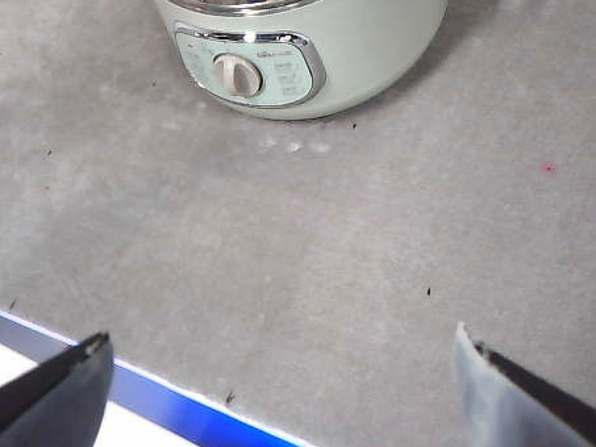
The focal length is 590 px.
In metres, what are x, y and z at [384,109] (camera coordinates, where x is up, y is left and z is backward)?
(0.098, -0.074, -0.511)

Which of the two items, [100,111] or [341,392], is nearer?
[341,392]

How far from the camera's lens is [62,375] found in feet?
0.34

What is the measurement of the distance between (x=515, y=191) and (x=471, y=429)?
35.2cm

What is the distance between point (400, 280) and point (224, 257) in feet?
0.47

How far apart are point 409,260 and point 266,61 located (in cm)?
18.2

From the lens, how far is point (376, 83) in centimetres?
48.3

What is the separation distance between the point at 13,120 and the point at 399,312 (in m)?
0.44

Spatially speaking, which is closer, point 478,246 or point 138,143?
point 478,246

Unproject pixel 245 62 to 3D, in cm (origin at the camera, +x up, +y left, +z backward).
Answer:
(11.9, 3.9, -44.1)

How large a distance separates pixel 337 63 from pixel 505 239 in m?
0.18

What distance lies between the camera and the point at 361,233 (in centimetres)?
46.0

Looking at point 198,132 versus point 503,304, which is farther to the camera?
point 198,132

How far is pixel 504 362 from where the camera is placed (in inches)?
4.65

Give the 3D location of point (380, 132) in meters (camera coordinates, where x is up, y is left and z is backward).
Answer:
(0.077, -0.070, -0.502)

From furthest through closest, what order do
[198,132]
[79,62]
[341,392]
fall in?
1. [79,62]
2. [198,132]
3. [341,392]

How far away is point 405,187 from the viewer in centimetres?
47.1

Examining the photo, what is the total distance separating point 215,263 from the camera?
0.48 meters

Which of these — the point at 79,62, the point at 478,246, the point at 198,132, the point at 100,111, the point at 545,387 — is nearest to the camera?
the point at 545,387

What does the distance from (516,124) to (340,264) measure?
0.589ft

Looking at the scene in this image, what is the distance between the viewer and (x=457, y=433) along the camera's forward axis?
0.38 meters

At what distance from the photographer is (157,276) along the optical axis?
0.48m

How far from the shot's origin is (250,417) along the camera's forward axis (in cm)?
41.1
